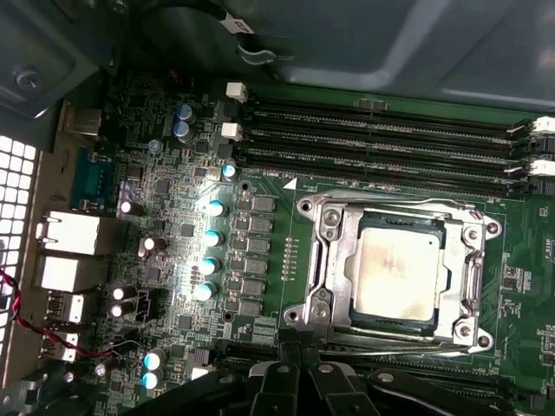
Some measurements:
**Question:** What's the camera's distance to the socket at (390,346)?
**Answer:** About 167 mm.

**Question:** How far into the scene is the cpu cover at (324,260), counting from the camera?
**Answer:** About 168 mm.

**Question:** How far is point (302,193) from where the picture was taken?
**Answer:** About 176 mm.

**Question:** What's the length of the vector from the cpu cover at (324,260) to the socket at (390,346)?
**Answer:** About 53 mm.

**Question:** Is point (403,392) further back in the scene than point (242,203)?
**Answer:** No.

